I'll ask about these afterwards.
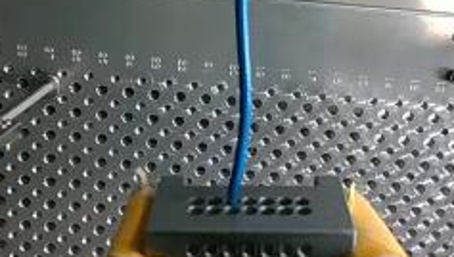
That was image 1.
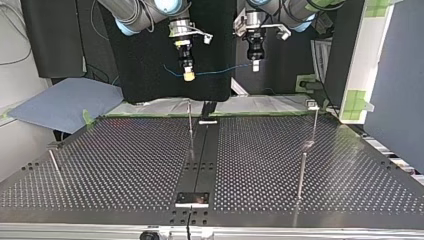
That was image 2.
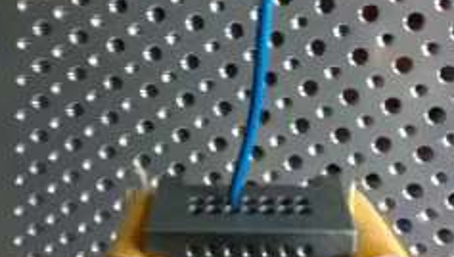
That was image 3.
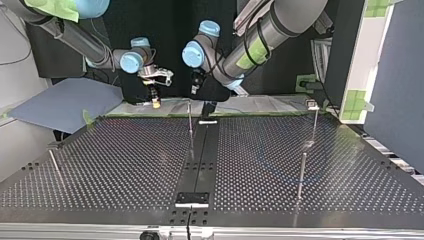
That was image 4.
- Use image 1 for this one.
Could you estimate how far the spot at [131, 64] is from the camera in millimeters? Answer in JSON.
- {"estimate_mm": 441}
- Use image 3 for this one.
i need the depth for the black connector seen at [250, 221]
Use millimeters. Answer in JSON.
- {"estimate_mm": 114}
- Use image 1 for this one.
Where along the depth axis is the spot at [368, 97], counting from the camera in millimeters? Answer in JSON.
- {"estimate_mm": 445}
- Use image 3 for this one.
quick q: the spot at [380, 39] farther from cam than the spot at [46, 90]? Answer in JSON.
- {"estimate": false}
